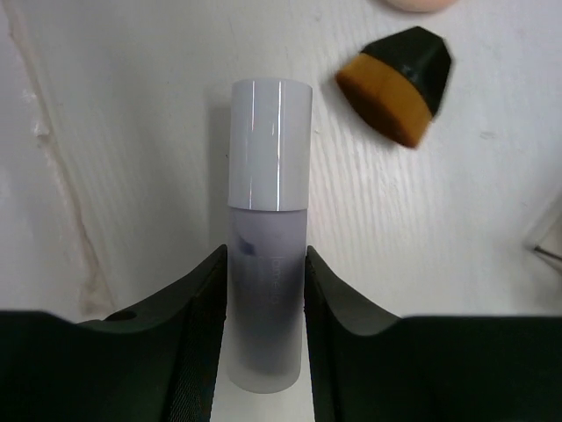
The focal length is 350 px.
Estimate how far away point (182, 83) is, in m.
0.153
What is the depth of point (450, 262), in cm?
17.7
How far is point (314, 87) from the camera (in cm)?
15.7
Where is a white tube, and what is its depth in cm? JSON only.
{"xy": [272, 109], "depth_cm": 11.7}
